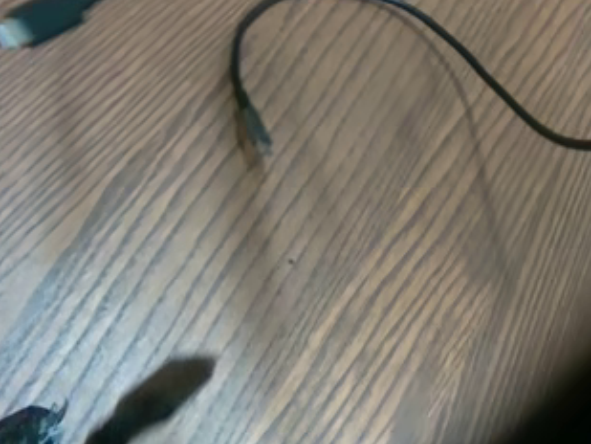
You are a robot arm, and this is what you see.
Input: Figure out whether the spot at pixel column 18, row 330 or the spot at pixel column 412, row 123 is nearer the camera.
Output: the spot at pixel column 18, row 330
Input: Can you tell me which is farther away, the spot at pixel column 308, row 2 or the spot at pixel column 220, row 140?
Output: the spot at pixel column 308, row 2
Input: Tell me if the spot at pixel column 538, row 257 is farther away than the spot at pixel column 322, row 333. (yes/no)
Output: yes
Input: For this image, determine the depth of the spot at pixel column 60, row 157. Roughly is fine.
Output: 30 centimetres
